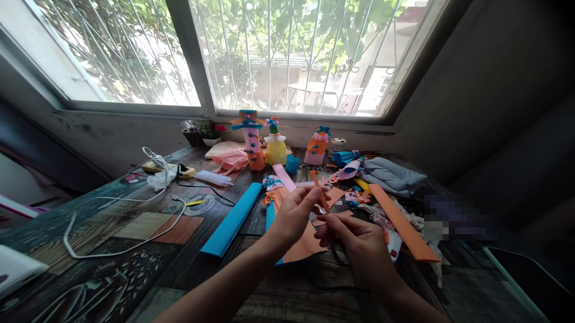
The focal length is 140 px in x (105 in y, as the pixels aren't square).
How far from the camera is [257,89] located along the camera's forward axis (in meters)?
3.797

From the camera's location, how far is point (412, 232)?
314 mm

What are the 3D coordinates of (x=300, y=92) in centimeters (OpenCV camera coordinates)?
(27.2, -189.0, 295.1)

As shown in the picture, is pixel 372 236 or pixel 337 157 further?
pixel 337 157

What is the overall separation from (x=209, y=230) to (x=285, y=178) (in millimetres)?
287

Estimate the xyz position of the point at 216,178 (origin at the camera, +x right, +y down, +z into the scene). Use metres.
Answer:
(-0.241, 0.082, 0.476)

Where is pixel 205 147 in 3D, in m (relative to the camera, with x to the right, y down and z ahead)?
(-0.453, -0.089, 0.777)

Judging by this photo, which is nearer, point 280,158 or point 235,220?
point 235,220

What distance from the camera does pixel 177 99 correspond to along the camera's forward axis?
8.830 feet

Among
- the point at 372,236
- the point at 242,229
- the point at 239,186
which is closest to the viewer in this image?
the point at 372,236

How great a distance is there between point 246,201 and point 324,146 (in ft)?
1.328

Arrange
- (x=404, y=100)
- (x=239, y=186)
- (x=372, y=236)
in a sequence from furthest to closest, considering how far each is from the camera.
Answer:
(x=404, y=100) > (x=239, y=186) > (x=372, y=236)

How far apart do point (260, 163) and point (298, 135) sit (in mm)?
373

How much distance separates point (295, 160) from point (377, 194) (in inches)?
11.70

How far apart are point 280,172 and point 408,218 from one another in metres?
0.414

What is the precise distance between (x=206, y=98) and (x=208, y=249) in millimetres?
790

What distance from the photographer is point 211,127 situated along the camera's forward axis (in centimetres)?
76.4

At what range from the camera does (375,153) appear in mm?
770

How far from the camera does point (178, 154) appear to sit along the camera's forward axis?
2.252 feet

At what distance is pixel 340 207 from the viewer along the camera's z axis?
1.367ft

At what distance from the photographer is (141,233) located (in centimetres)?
32.3

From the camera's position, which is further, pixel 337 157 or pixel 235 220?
pixel 337 157

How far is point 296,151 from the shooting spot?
2.514ft
